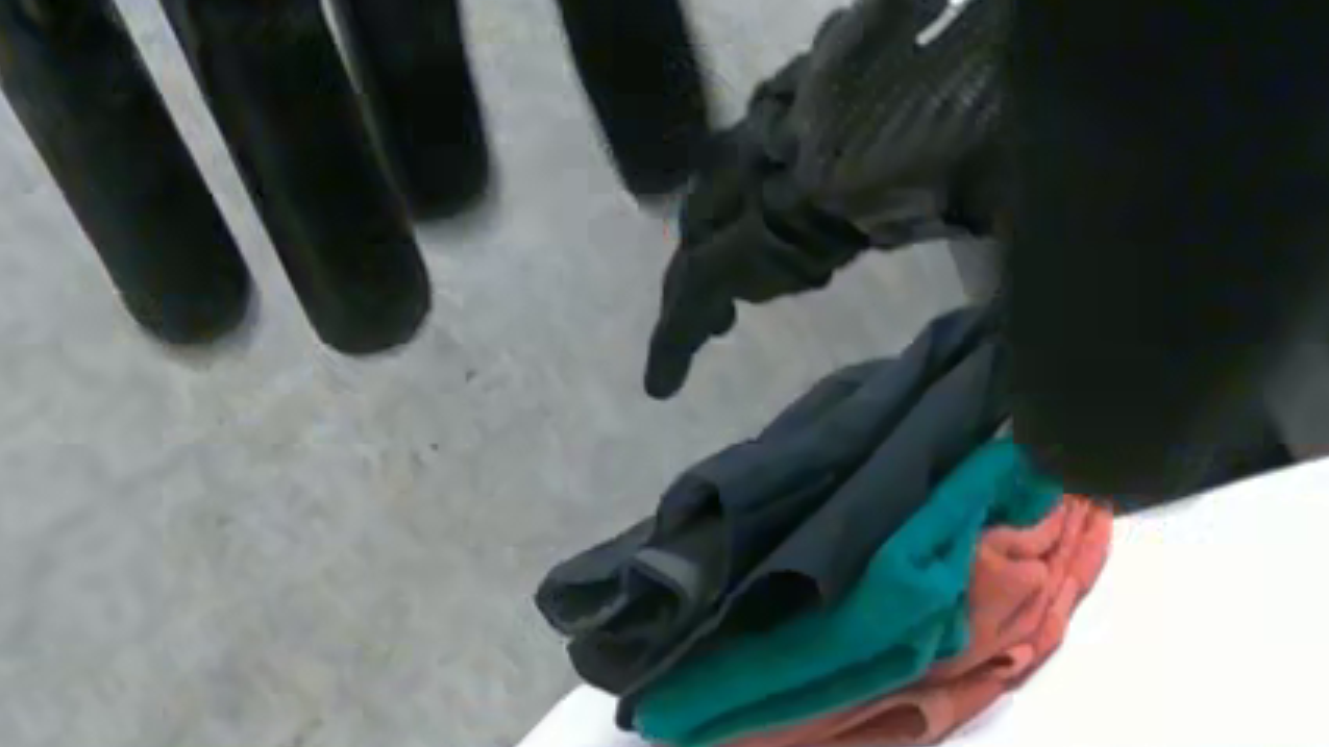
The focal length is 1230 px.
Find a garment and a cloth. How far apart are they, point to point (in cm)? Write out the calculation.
Garment: pixel (761, 536), depth: about 52.8 cm
Cloth: pixel (1033, 573), depth: about 55.2 cm
Gap across the image: about 12.8 cm
Depth gap = 55.2 - 52.8 = 2.4 cm
Total distance = sqrt(gap across the image^2 + depth gap^2) = sqrt(12.8^2 + 2.4^2) = 13.0 cm
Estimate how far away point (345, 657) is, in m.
0.82
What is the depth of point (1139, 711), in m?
0.48
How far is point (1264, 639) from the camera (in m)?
0.48
